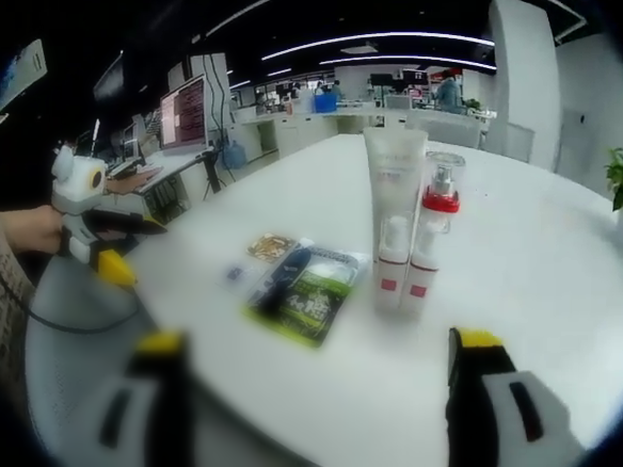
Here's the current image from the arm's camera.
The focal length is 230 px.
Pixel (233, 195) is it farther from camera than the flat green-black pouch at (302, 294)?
Yep
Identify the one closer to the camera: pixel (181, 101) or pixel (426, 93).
Pixel (181, 101)
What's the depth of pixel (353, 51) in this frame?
About 396.7 centimetres
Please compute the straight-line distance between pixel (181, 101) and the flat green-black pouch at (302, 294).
About 72.0 centimetres
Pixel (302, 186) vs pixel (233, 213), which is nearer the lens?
Pixel (233, 213)
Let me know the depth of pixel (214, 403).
About 16.4 centimetres
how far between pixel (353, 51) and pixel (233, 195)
About 554.2 centimetres
